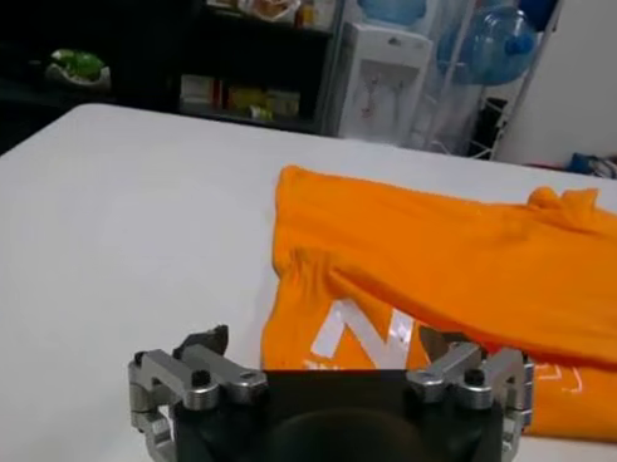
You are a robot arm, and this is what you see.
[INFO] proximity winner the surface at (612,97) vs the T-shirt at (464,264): T-shirt at (464,264)
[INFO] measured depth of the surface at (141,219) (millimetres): 358
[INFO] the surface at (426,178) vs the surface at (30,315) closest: surface at (30,315)
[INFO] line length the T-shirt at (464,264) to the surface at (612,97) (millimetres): 2352
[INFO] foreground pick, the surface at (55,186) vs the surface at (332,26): surface at (55,186)
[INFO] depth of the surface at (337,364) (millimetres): 253
